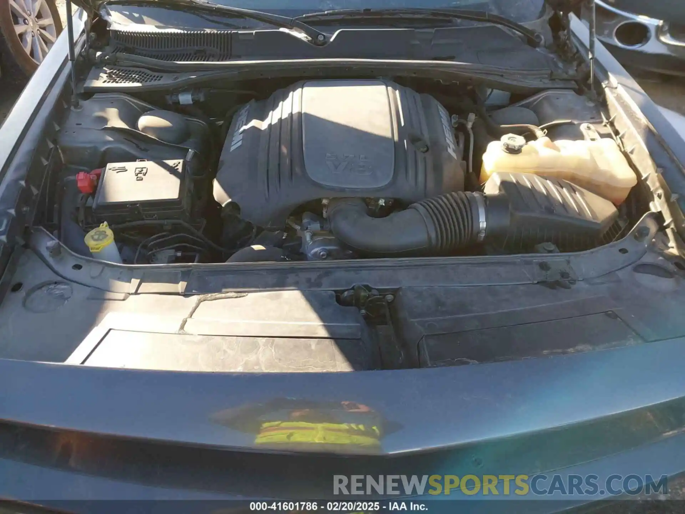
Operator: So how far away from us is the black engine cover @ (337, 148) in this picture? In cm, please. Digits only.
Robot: 173
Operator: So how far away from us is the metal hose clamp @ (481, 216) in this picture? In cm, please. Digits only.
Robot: 167
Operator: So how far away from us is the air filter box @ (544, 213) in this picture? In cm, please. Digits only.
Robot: 169
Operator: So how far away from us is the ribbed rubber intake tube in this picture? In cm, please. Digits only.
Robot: 166
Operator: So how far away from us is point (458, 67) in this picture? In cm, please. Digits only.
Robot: 202
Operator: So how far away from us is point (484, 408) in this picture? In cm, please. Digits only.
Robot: 121
